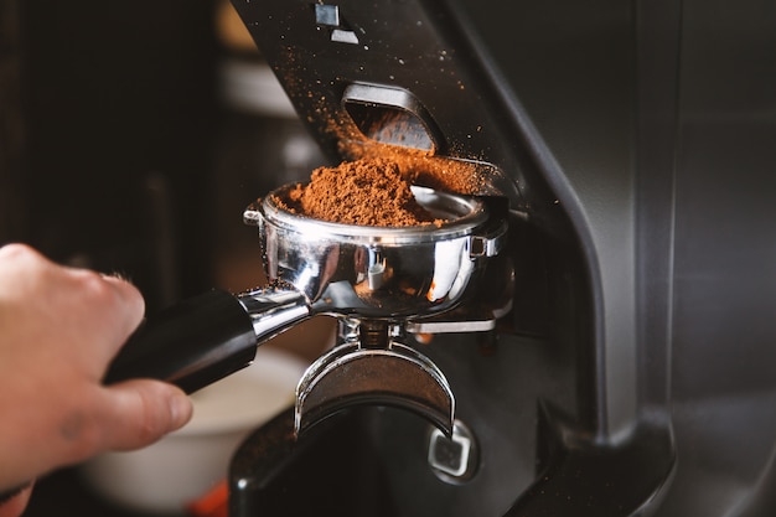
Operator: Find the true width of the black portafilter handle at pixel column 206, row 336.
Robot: I'd say 0.026 m.
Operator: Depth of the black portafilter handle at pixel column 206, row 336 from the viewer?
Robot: 0.409 m, roughly.
